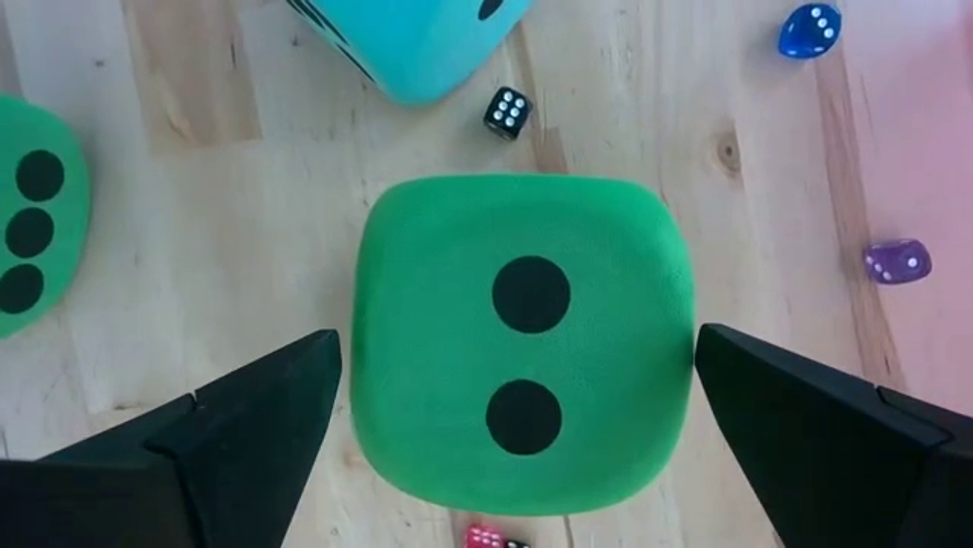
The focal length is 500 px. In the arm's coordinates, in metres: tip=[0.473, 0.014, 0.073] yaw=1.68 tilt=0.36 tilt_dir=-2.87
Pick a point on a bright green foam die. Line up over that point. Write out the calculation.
Bright green foam die: pixel (520, 353)
Going straight down, the gripper lands at: (533, 357)
Error right in the picture ≈ -0.003 m
Error up in the picture ≈ 0.001 m
Picture right, in the arm's axes = (cos(yaw), sin(yaw)) = (cos(1.68), sin(1.68)) = (-0.109, 0.994)
Picture up, in the arm's axes = (-sin(yaw), cos(yaw)) = (-0.994, -0.109)
Move = error right × picture right + error up × picture up = -0.003 × (-0.109, 0.994) + 0.001 × (-0.994, -0.109) = (-0.001, -0.003) m
Target = tip + move = (0.473, 0.014) + (-0.001, -0.003) = (0.472, 0.011) m
Length of the move = √((-0.001)² + (-0.003)²) = 0.003 m
Lined up to begin with (within 0.02 m)? 0.003 < 0.02, so yes
